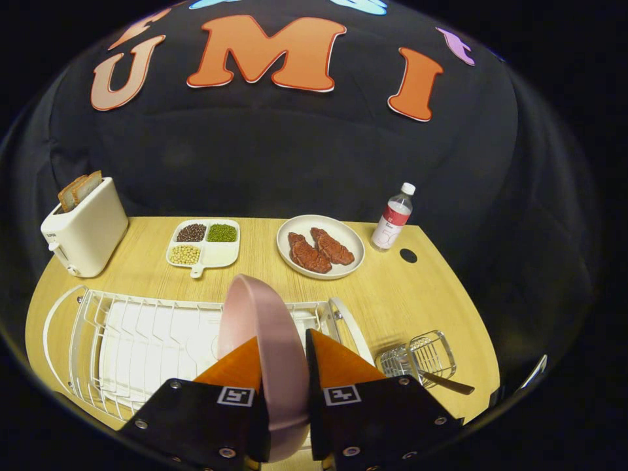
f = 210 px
Input: Is the white plate at column 297, row 224 less than 79 mm wide from edge to edge?
Output: no
Input: Compared to the white plate at column 297, row 224, is the bottle more to the left or to the right in this photo?
Output: right
